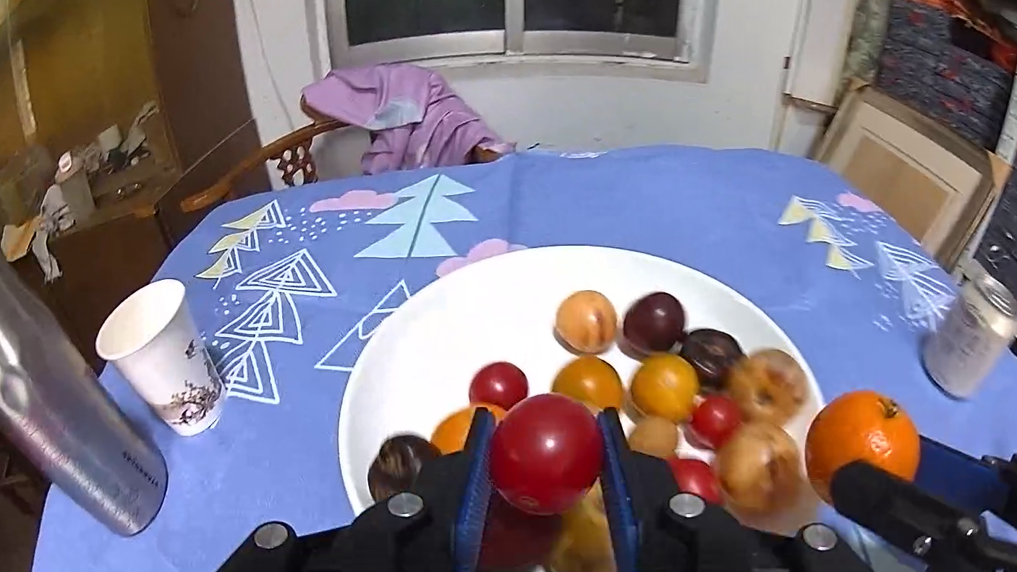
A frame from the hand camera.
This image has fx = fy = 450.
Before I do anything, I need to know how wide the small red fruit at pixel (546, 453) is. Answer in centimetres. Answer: Around 2.7 centimetres across.
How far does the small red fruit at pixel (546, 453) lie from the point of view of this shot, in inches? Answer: It's about 4.0 inches away.
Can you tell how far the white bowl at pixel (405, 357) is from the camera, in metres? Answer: 0.249 metres, roughly.
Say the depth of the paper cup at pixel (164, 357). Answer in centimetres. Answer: It's about 18.3 centimetres away.
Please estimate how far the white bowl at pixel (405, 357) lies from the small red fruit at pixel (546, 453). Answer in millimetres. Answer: About 169 millimetres, straight-line.
